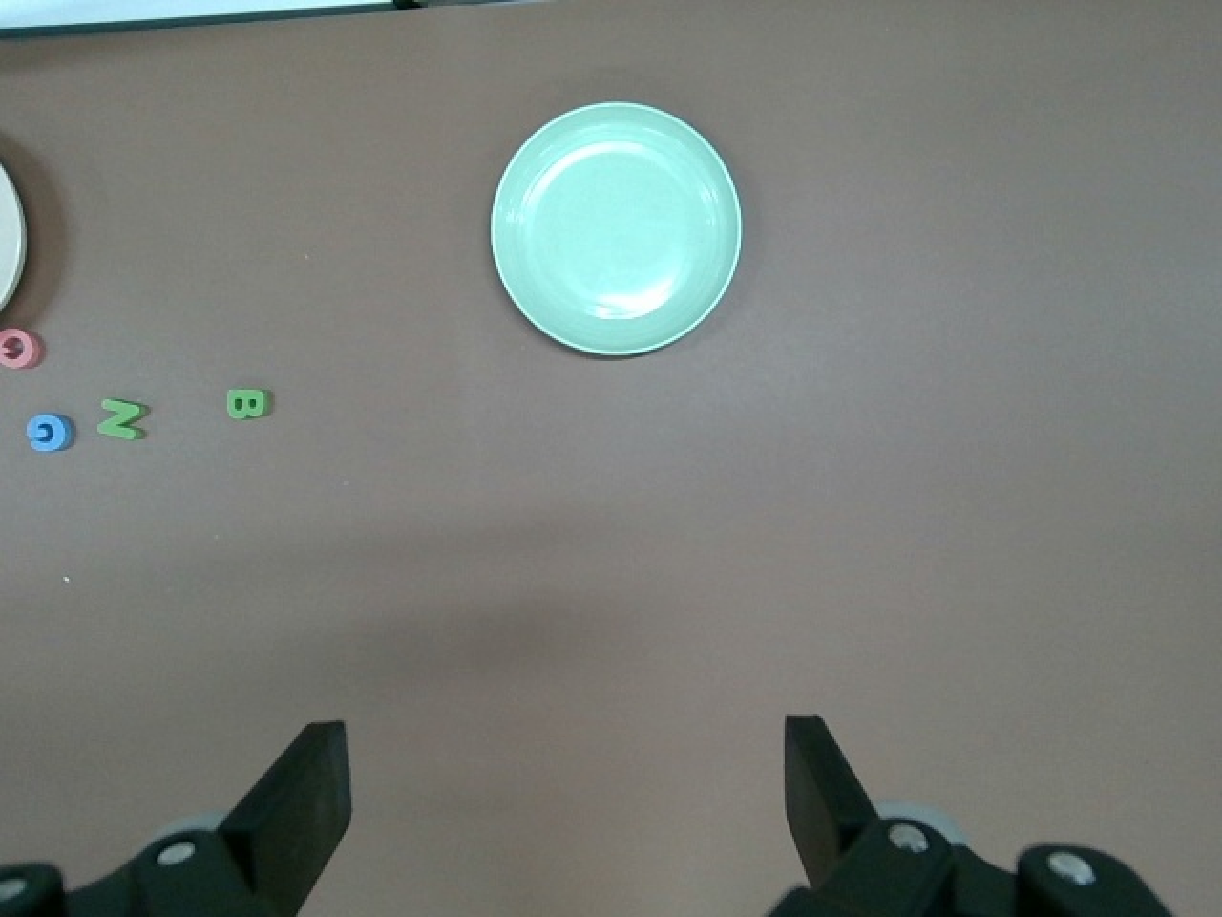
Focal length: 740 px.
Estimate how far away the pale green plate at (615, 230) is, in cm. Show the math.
Physical span ~ 19.9 cm
Opposite edges: (615, 102), (615, 356)
Apparent span = 356 - 102 = 254 px
Depth = focal length * physical span / apparent span = 740 * 19.9 / 254 = 58.0 cm
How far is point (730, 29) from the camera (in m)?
0.595
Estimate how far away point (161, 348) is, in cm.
61.2
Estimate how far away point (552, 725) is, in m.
0.623
